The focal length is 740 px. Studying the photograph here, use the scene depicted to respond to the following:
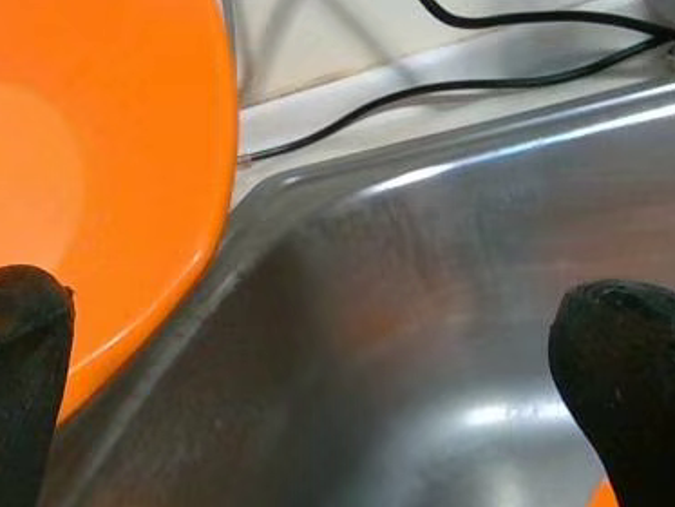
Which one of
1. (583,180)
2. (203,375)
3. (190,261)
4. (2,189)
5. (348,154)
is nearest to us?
(190,261)

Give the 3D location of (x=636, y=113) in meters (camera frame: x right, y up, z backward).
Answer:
(0.146, 0.070, -0.368)

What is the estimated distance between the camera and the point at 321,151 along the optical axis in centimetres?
48.7

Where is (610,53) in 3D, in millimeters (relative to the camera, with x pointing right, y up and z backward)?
(158, 116, -431)

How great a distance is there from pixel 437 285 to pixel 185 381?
0.169 m

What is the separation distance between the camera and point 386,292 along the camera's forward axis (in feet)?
1.352

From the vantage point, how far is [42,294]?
8.5 cm

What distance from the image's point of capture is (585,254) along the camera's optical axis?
15.79 inches

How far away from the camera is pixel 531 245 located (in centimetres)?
40.5

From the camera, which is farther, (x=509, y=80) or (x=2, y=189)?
(x=509, y=80)

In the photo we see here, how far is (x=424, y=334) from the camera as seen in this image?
1.399 feet

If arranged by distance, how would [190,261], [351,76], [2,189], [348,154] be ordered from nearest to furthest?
[190,261] → [2,189] → [348,154] → [351,76]

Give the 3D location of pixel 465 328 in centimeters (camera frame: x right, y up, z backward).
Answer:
(7.4, -4.3, -42.8)

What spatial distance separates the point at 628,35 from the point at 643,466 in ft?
1.294

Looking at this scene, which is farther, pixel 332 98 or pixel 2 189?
pixel 332 98

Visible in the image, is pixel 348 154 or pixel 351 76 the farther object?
pixel 351 76

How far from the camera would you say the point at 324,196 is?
40.7 centimetres

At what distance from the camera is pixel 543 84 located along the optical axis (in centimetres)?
44.1

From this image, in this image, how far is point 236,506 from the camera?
1.046 feet

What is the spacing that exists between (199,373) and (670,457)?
0.843ft

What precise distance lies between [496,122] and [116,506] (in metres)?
0.279

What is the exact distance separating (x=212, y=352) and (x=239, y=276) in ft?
0.154

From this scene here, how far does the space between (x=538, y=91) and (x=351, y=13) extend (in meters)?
0.132
